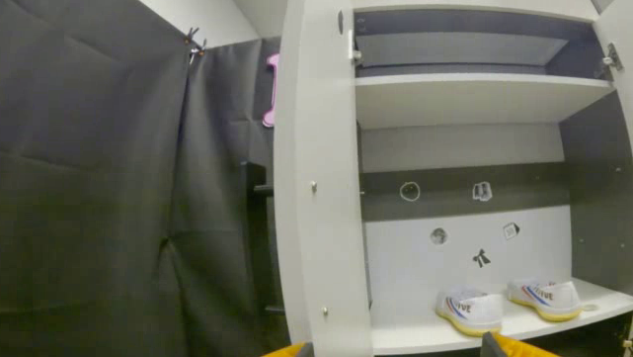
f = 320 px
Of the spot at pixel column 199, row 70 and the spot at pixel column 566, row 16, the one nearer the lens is the spot at pixel column 566, row 16.
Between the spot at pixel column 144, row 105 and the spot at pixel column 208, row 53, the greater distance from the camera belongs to the spot at pixel column 208, row 53.
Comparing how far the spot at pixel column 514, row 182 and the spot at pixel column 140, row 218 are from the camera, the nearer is the spot at pixel column 514, row 182.
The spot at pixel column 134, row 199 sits 36.5 inches from the camera.
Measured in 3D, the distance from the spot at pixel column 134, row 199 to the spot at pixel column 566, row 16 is 50.8 inches.
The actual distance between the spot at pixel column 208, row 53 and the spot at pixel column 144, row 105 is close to 18.3 inches.
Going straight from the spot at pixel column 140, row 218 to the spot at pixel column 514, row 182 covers 44.1 inches.
